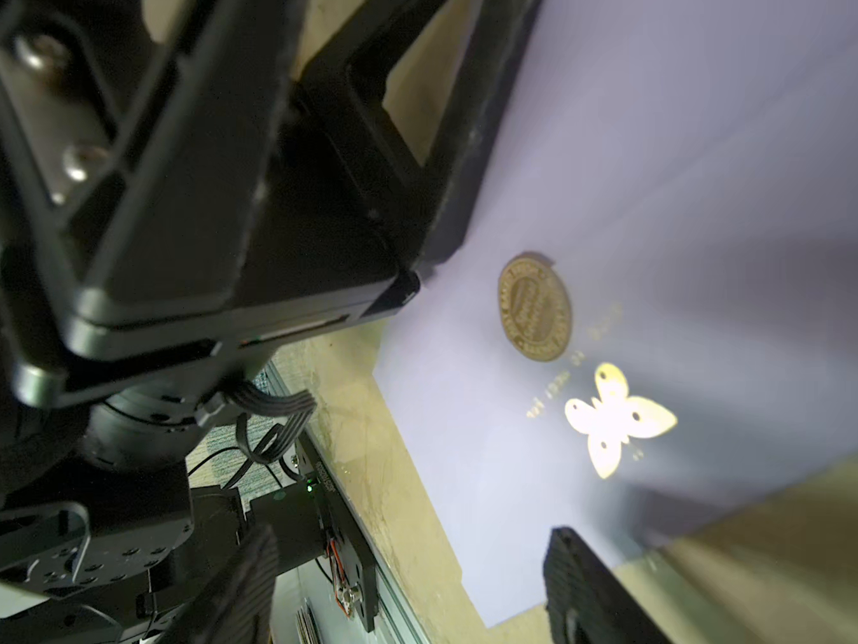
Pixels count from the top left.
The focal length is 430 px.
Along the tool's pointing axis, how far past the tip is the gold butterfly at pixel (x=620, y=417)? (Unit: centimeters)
~0.9 centimeters
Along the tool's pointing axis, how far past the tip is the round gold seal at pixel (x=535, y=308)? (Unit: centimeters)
~3.3 centimeters
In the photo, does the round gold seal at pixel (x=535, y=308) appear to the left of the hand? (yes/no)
No
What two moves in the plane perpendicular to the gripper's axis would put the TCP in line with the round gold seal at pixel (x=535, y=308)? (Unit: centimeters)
Right: 3.0 centimeters and up: 4.1 centimeters
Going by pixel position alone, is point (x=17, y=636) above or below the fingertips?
Below
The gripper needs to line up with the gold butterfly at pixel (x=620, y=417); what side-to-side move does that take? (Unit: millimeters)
Right: 43 millimeters
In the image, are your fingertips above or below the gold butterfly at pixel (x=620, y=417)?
Below
